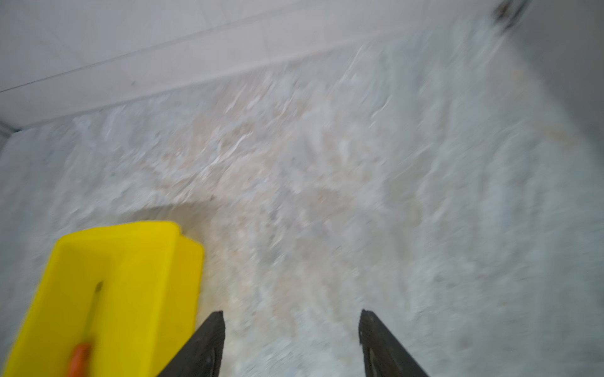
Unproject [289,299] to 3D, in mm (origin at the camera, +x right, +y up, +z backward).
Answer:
(-4, -116, -262)

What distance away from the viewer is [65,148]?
0.491 meters

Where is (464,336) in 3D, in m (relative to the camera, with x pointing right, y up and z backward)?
(0.173, -0.129, -0.212)

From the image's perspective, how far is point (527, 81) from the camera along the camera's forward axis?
0.318m

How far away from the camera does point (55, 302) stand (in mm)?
262

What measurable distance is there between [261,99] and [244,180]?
0.572ft

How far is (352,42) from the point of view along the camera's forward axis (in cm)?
43.5

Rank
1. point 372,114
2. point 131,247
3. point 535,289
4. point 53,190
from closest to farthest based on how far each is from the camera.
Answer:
point 535,289 → point 131,247 → point 372,114 → point 53,190

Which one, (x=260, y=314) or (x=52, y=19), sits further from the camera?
(x=52, y=19)

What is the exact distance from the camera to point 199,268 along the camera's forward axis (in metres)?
0.291

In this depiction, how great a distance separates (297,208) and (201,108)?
311 mm

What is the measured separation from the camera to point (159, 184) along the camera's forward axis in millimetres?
387

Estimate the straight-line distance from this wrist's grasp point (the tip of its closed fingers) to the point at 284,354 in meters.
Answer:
0.185

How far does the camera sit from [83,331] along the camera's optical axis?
0.286 meters

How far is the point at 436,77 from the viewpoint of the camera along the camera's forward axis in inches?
13.93

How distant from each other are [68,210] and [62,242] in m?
0.193

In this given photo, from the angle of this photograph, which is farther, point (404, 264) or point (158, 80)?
point (158, 80)

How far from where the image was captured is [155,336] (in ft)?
0.694

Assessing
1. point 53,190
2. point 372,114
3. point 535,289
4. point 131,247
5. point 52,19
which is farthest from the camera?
point 53,190

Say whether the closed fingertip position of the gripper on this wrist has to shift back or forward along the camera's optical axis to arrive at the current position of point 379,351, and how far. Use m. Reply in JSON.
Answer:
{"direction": "back", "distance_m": 0.025}

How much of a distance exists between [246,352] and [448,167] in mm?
338

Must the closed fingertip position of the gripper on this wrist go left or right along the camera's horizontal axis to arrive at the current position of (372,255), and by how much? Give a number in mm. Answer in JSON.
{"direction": "right", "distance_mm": 99}

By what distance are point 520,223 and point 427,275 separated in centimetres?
12.0

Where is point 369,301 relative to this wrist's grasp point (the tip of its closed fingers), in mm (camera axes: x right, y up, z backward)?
(89, -59, -148)

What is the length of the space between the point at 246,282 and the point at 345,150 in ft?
0.755

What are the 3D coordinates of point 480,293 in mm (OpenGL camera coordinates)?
(199, -93, -224)
